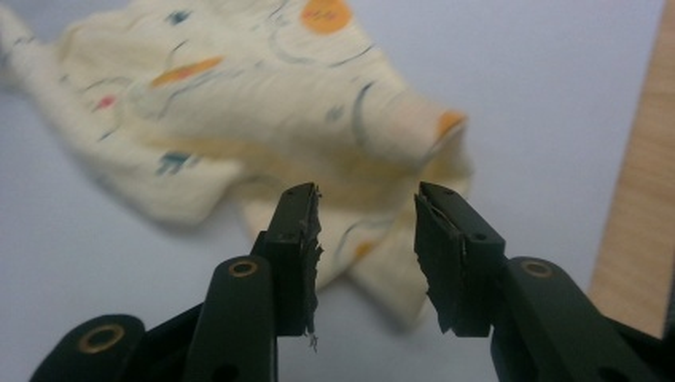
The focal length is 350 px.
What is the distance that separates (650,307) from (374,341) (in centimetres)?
13.3

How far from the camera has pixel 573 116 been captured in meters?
0.190

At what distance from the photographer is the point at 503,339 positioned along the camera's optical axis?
0.211 ft

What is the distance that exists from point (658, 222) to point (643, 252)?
0.070ft

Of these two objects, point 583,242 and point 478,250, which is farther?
point 583,242

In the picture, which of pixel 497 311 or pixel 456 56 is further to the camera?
pixel 456 56

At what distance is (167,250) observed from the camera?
16.6 cm

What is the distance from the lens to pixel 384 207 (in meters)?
0.143

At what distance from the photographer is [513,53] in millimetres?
213

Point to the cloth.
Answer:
[263,102]

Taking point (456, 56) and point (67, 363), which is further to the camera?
point (456, 56)

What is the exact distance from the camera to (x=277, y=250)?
0.072 meters

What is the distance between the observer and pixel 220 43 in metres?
0.222

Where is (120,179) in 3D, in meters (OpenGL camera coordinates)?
(-0.112, 0.006, -0.177)

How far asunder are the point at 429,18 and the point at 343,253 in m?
0.183

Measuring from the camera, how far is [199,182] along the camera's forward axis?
16.7cm

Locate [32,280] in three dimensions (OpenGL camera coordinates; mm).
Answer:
(-144, -43, -163)

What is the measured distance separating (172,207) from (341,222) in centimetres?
8.2
